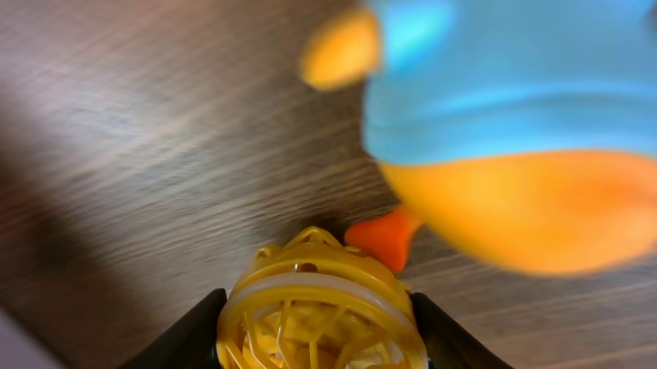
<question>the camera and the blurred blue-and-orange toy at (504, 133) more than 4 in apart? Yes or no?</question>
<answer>No.</answer>
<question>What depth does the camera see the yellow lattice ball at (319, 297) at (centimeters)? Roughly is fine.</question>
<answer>I'd estimate 7 cm.</answer>
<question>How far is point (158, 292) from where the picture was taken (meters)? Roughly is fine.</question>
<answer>About 0.13 m from the camera.</answer>
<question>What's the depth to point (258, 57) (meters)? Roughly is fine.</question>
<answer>I'd estimate 0.09 m.</answer>
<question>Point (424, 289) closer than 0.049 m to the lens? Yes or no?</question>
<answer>No.</answer>
